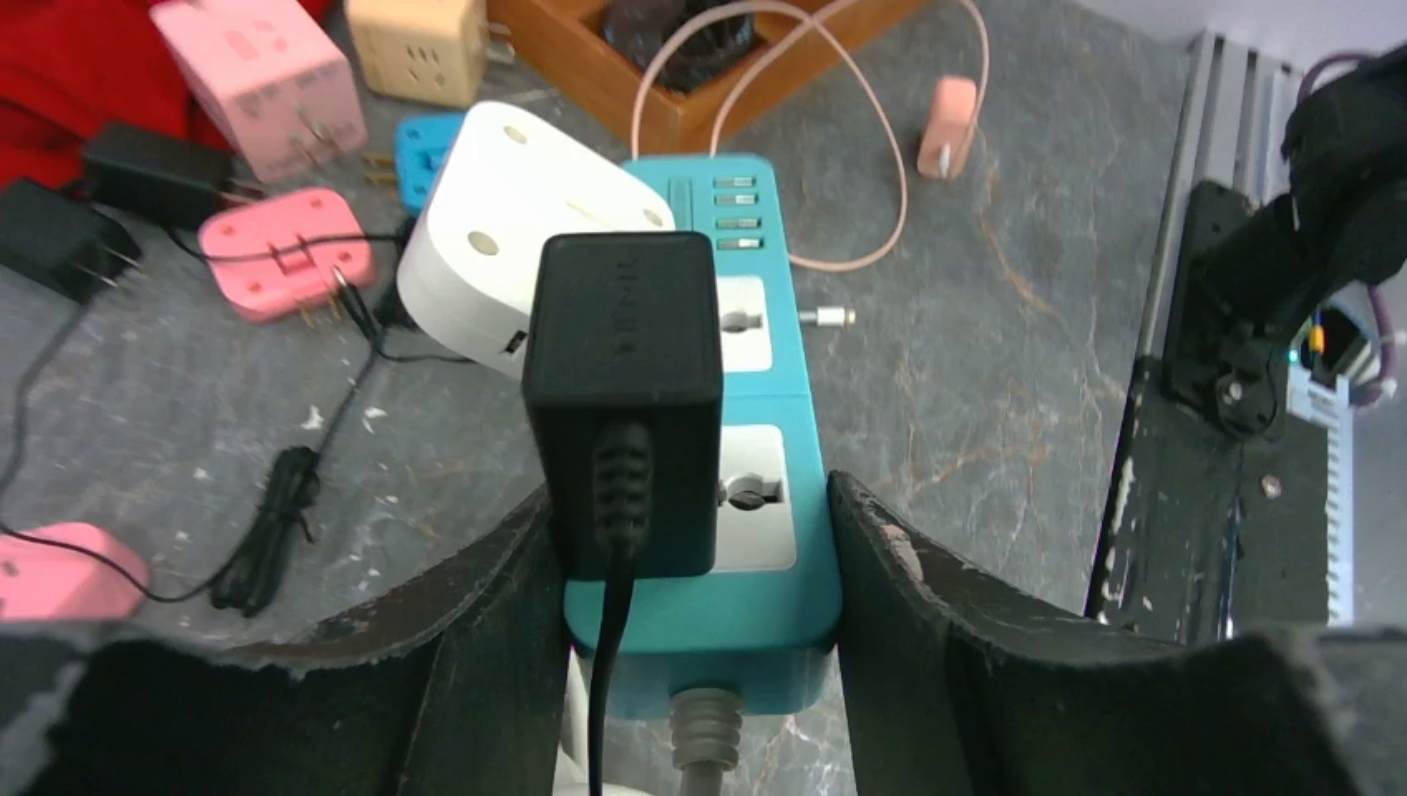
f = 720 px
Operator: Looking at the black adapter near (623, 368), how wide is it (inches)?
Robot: about 0.9 in
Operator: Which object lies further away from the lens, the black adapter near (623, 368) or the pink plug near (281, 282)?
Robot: the pink plug
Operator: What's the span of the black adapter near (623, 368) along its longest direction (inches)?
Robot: about 1.6 in
